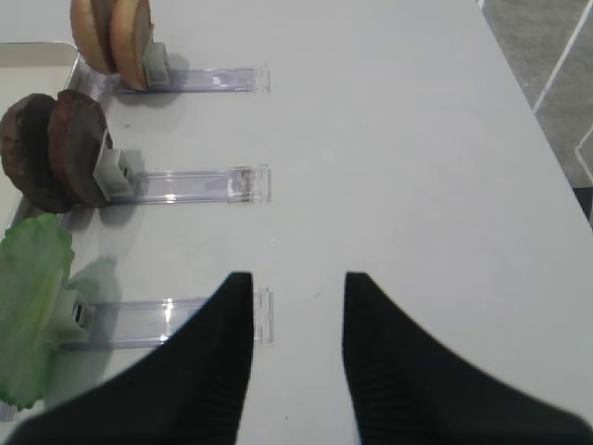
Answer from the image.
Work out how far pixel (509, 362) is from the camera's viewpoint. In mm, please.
300 millimeters.

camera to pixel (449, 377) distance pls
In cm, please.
About 7.1 centimeters.

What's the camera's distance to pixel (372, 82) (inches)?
I'd say 18.1 inches.

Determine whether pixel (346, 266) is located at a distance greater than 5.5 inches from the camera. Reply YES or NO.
YES.

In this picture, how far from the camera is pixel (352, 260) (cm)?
About 33.6 centimeters from the camera.

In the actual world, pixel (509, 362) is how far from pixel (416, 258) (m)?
Close to 0.091 meters.

